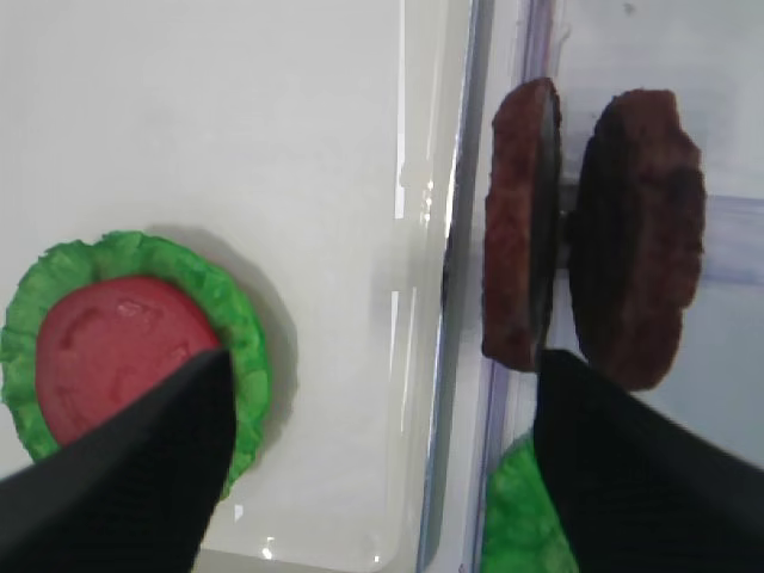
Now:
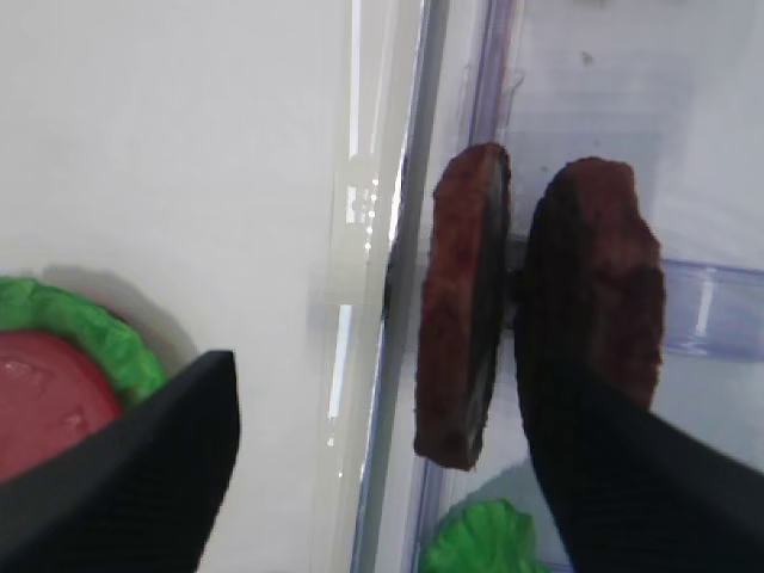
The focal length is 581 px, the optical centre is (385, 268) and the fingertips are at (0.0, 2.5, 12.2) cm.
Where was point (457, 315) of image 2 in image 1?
[518, 220]
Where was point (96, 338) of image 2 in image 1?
[195, 281]
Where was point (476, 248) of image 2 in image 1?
[533, 161]
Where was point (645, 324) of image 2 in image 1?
[687, 217]
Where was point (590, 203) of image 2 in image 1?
[635, 123]
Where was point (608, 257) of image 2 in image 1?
[651, 162]
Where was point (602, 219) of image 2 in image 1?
[646, 133]
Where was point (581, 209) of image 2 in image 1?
[627, 130]
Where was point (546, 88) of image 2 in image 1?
[592, 41]
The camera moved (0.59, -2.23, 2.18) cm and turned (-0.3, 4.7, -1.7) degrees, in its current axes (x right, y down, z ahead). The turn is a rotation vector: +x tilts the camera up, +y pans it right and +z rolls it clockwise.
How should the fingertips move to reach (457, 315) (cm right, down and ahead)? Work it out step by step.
Same point in image 1: (518, 220)
Lens distortion: small
With the camera's turn undone = (518, 220) rotated by (0.3, -4.7, 1.7) degrees = (470, 221)
Parallax in y = 221 - 315 = -94 px
Pixels from centre = 221 - 268 = -47 px
Depth = (focal length × move down - pixels from centre × move ahead) / parallax = (581 × (-2.23) - (-47) × 2.18) / (-94) = (-1295.63 - (-102.46)) / (-94) = -1193.17 / (-94) = 12.7 cm
Right of the camera = (x - centre x) × depth / focal length = (457 - 385) × 12.7 / 581 = 1.6 cm
Down from the camera = (y - centre y) × depth / focal length = (315 - 268) × 12.7 / 581 = 1.0 cm
Offset = (right, down, depth) - fingertips = (1.6, 1.0, 12.7) - (0.0, 2.5, 12.2) = (1.6, -1.5, 0.5) cm
Between the fingers? maybe
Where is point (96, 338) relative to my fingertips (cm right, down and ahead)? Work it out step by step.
Same point in image 1: (195, 281)
Lens distortion: small
With the camera's turn undone = (195, 281) rotated by (0.3, -4.7, 1.7) degrees = (140, 272)
Parallax in y = 272 - 338 = -66 px
Pixels from centre = 272 - 268 = 4 px
Depth = (focal length × move down - pixels from centre × move ahead) / parallax = (581 × (-2.23) - 4 × 2.18) / (-66) = (-1295.63 - 8.72) / (-66) = -1304.35 / (-66) = 19.8 cm
Right of the camera = (x - centre x) × depth / focal length = (96 - 385) × 19.8 / 581 = -9.8 cm
Down from the camera = (y - centre y) × depth / focal length = (338 - 268) × 19.8 / 581 = 2.4 cm
Offset = (right, down, depth) - fingertips = (-9.8, 2.4, 19.8) - (0.0, 2.5, 12.2) = (-9.8, -0.1, 7.6) cm
Between the fingers? no
